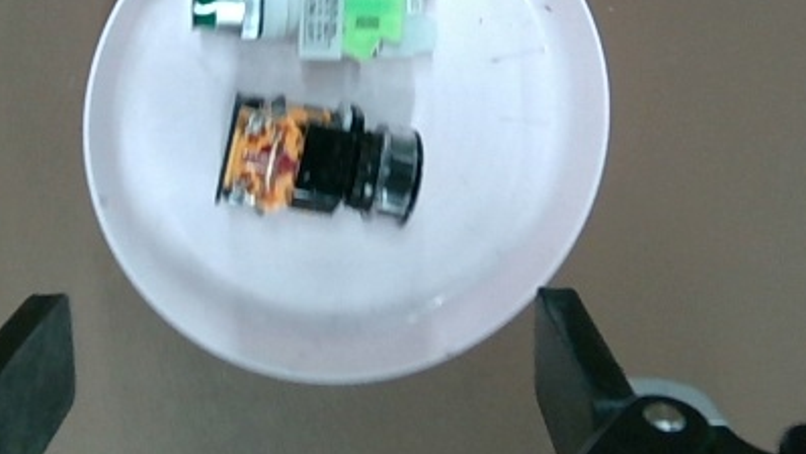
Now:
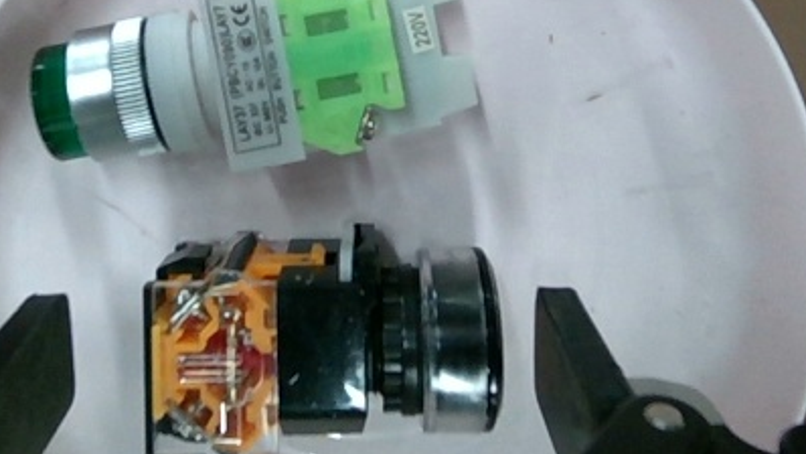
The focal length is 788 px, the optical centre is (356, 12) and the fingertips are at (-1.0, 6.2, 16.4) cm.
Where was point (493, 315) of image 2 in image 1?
[419, 169]
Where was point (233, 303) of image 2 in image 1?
[281, 129]
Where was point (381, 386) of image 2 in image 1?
[351, 191]
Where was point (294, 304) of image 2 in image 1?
[317, 137]
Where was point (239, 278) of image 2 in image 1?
[287, 116]
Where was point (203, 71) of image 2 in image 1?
out of view
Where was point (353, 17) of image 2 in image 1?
out of view
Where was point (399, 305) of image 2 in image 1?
[370, 151]
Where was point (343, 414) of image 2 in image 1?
[325, 201]
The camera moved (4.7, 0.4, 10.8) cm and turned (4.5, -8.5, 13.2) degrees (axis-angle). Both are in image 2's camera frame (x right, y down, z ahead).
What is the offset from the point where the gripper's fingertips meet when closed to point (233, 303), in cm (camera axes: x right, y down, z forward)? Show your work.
In image 1: (281, 129)
Lens distortion: small
Without the rotation = (281, 129) rotated by (-4.5, 8.5, -13.2) degrees = (433, 193)
Shift in x = 433 - 233 = 200 px
Pixels from centre = 433 - 356 = 77 px
Depth = (focal length * move right - pixels from centre * move ahead) / shift = (788 * 4.7 - 77 * 10.8) / 200 = (3703.6 - 831.6) / 200 = 2872 / 200 = 14.4 cm
Right of the camera = (x - centre x) * depth / focal length = (233 - 356) * 14.4 / 788 = -2.2 cm
Down from the camera = (y - centre y) * depth / focal length = (303 - 12) * 14.4 / 788 = 5.3 cm
Offset = (right, down, depth) - fingertips = (-2.2, 5.3, 14.4) - (-1.0, 6.2, 16.4) = (-1.2, -0.9, -2.0) cm
Would closing now pinch that exact spot? maybe
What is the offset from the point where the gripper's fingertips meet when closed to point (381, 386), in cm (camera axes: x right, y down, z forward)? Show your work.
In image 1: (351, 191)
Lens distortion: small
Without the rotation = (351, 191) rotated by (-4.5, 8.5, -13.2) degrees = (519, 243)
Shift in y = 243 - 386 = -143 px
Pixels from centre = 243 - 12 = 231 px
Depth = (focal length * move down - pixels from centre * move ahead) / shift = (788 * 0.4 - 231 * 10.8) / (-143) = (315.2 - 2494.8) / (-143) = -2179.6 / (-143) = 15.2 cm
Right of the camera = (x - centre x) * depth / focal length = (381 - 356) * 15.2 / 788 = 0.5 cm
Down from the camera = (y - centre y) * depth / focal length = (386 - 12) * 15.2 / 788 = 7.2 cm
Offset = (right, down, depth) - fingertips = (0.5, 7.2, 15.2) - (-1.0, 6.2, 16.4) = (1.5, 1.0, -1.2) cm
Would closing now pinch that exact spot? yes
